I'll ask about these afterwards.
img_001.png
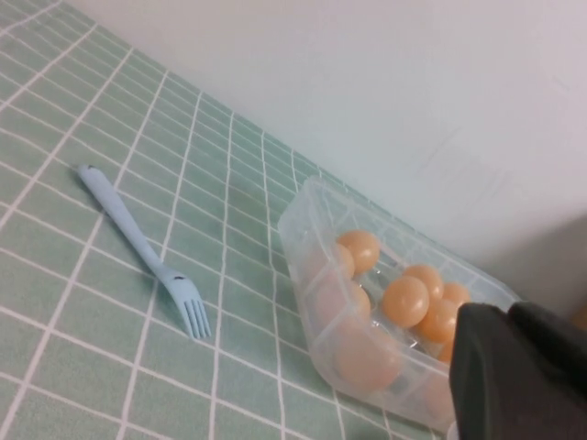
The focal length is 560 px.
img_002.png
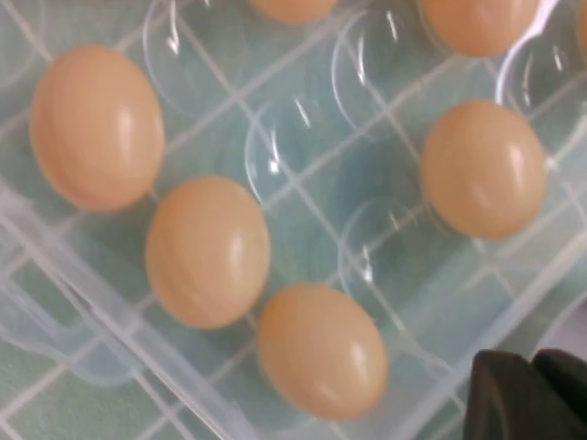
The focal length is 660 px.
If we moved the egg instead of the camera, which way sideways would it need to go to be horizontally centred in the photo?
right
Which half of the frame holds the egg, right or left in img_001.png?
right
